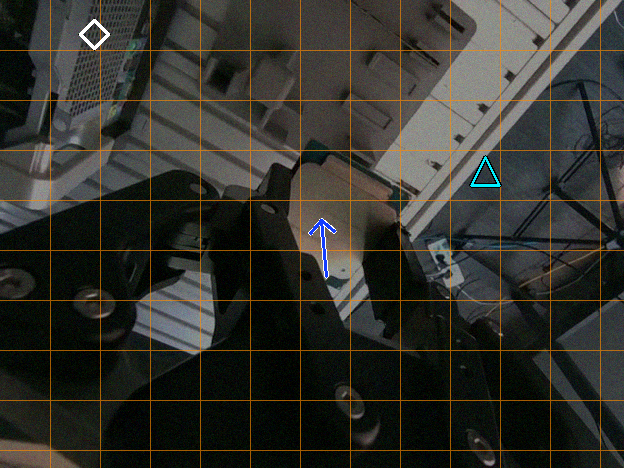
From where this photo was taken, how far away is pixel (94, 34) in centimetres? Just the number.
27.7
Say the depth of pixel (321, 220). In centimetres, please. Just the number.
14.5
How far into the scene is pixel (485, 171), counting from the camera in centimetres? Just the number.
133.7
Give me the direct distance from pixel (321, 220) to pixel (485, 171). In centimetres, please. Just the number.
135.2
